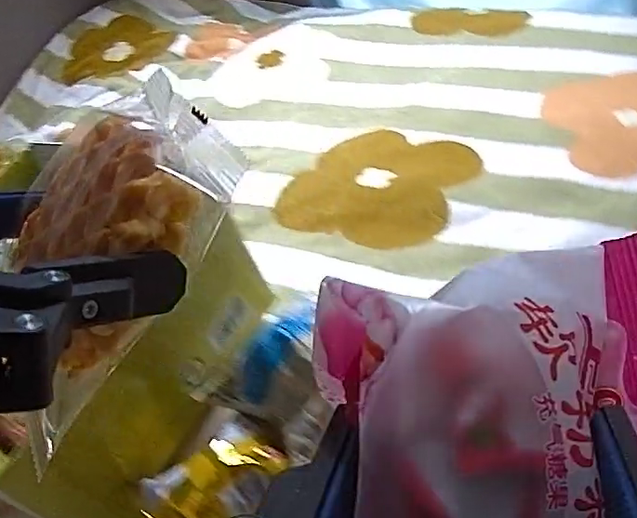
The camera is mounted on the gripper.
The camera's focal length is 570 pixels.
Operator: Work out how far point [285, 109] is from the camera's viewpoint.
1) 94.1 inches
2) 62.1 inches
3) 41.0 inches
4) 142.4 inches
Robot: 3
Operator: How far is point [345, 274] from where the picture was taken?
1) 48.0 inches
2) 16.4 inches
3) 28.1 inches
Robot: 3
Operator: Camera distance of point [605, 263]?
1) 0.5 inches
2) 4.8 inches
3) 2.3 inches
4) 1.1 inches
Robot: 2
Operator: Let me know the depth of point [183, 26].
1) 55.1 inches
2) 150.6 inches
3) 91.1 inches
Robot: 1
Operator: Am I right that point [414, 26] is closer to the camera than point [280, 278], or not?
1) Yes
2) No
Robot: 2
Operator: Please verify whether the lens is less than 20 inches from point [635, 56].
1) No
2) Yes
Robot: 1
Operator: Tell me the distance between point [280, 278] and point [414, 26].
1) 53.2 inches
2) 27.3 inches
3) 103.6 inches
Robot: 2
